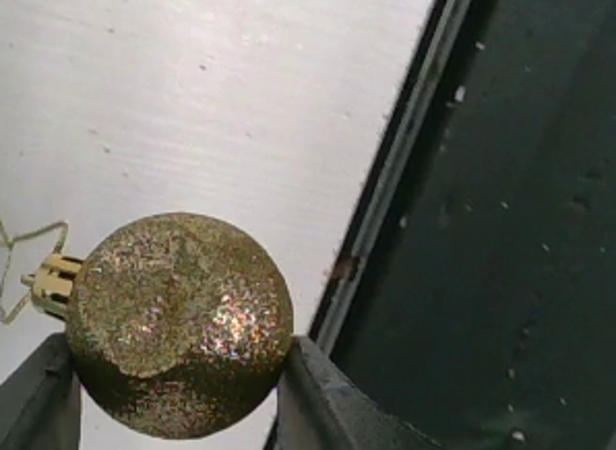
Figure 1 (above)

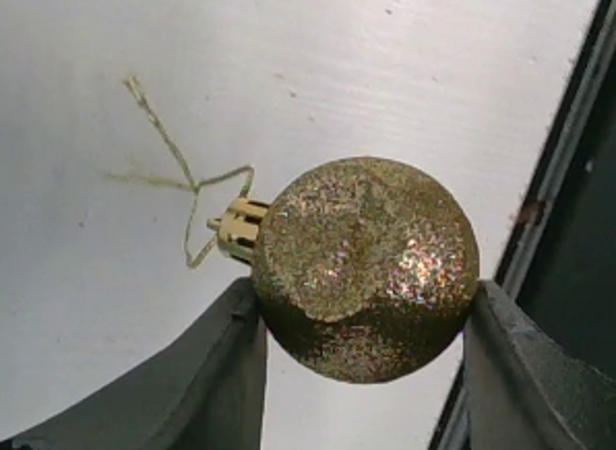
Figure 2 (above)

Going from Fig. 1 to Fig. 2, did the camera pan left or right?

Left.

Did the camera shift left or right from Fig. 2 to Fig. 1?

Right.

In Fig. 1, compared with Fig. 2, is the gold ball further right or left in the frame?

Left.

